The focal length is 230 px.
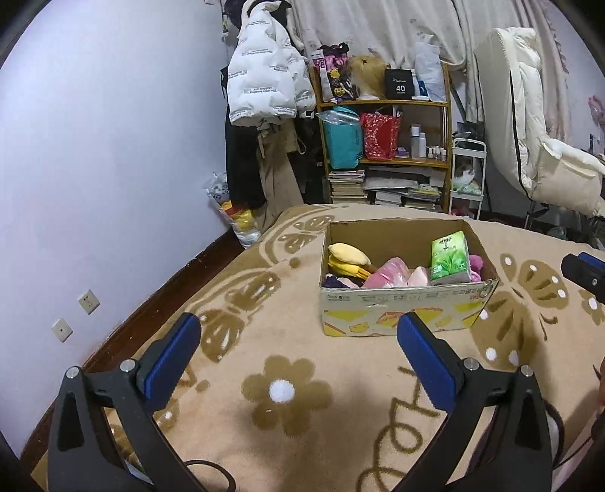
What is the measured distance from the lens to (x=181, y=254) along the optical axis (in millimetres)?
1177

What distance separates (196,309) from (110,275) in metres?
0.77

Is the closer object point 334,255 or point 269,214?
point 334,255

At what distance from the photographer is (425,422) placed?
190mm

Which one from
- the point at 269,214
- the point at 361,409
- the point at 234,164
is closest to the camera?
the point at 361,409

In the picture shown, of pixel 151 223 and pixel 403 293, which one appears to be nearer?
pixel 403 293

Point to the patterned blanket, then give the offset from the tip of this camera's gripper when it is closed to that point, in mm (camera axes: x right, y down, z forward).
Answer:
(340, 378), offset (54, 138, 138)

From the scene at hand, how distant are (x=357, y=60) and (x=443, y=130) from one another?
24.52 inches

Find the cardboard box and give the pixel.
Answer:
[401,310]

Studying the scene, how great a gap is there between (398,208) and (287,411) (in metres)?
0.61

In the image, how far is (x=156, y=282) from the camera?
105.2 centimetres

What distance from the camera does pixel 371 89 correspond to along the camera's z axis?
965 mm

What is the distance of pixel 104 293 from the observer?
0.78 metres

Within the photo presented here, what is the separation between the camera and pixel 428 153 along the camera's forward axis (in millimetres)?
1070

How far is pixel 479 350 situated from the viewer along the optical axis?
245 millimetres

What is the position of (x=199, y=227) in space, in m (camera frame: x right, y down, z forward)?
(-0.572, -0.113, 1.251)

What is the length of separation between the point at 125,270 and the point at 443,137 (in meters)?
1.82

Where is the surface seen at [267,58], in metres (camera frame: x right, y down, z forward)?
(-0.133, -0.807, 0.755)

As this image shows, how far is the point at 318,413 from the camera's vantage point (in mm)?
229
